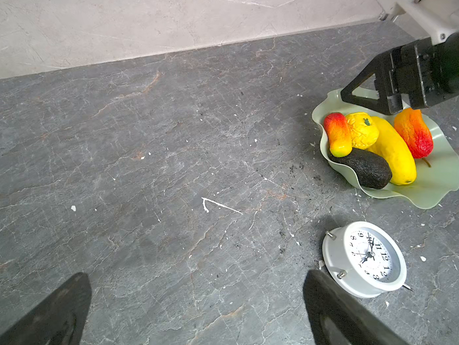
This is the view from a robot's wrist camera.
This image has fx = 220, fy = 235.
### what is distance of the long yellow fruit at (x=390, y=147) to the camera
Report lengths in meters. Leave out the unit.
0.375

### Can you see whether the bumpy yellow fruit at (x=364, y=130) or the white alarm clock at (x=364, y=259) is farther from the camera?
bumpy yellow fruit

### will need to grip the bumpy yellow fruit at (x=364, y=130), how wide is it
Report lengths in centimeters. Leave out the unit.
4.6

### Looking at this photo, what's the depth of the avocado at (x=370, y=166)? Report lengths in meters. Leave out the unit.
0.359

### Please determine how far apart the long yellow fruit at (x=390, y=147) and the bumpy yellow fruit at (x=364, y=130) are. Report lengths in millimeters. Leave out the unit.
50

